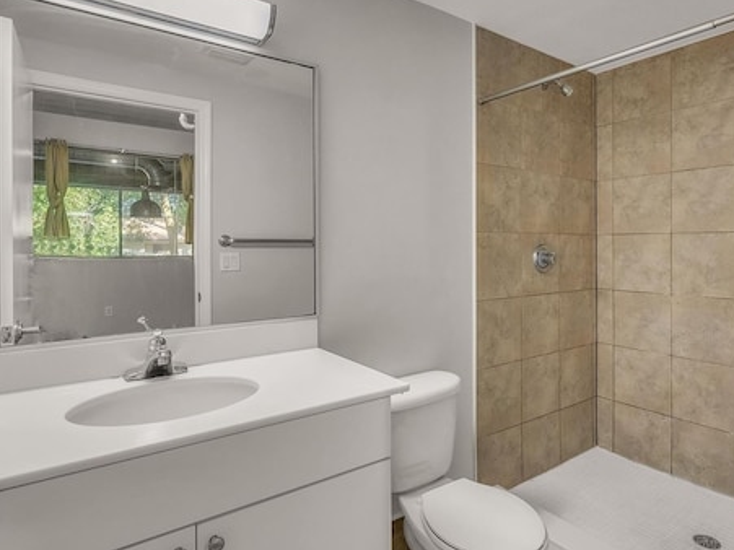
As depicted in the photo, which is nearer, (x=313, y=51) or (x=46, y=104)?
(x=46, y=104)

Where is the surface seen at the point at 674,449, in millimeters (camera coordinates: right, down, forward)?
(1564, 887, 2346)

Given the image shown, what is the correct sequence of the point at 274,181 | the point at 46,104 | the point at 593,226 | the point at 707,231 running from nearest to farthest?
the point at 46,104 → the point at 274,181 → the point at 707,231 → the point at 593,226

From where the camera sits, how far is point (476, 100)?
2.09m

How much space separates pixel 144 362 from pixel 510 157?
1.72 meters

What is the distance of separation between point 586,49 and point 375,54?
1.22m

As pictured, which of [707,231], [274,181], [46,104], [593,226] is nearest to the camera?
[46,104]

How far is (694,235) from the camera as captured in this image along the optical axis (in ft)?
7.25

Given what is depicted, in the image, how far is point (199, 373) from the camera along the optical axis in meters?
1.44

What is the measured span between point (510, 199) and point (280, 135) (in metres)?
1.15

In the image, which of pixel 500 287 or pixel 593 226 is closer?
pixel 500 287

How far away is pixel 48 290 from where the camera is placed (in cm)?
135

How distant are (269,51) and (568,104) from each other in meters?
1.66

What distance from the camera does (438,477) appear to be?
182cm

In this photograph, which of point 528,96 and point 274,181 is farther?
point 528,96

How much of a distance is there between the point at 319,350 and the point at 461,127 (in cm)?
114

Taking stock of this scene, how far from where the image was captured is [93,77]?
1.37 metres

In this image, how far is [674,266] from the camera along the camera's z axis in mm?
2299

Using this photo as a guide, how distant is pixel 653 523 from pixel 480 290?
4.13 feet

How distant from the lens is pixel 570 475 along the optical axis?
2455mm

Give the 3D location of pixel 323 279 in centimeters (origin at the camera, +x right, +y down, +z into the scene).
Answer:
(-15, 1, 173)

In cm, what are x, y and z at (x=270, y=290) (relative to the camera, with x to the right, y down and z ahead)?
(-31, 5, 164)

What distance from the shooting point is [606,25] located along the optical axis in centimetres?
202
